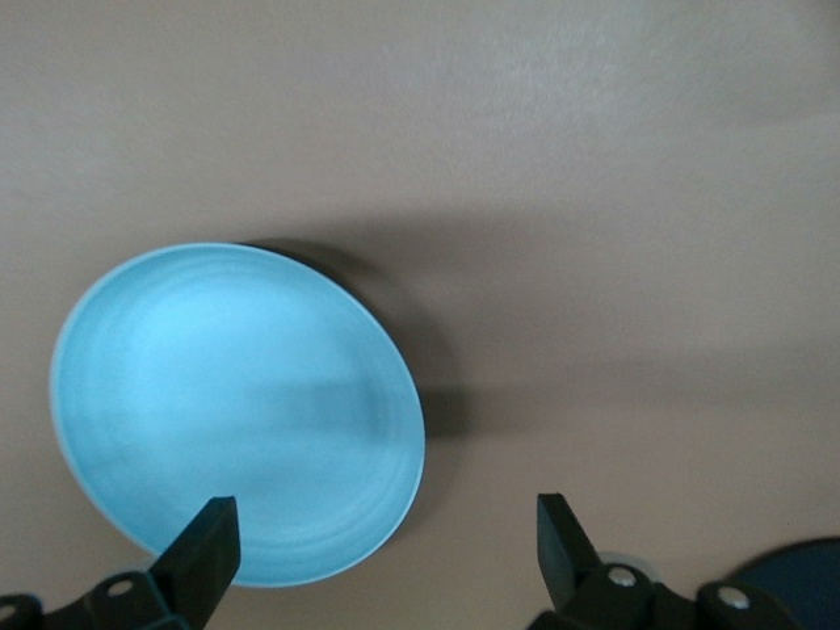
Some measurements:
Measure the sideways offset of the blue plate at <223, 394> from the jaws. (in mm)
To line the gripper up with the blue plate at <223, 394>, it needs to move 103 millimetres left.

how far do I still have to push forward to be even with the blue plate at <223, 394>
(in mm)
To be level with the blue plate at <223, 394>, the gripper must still advance 131 millimetres.

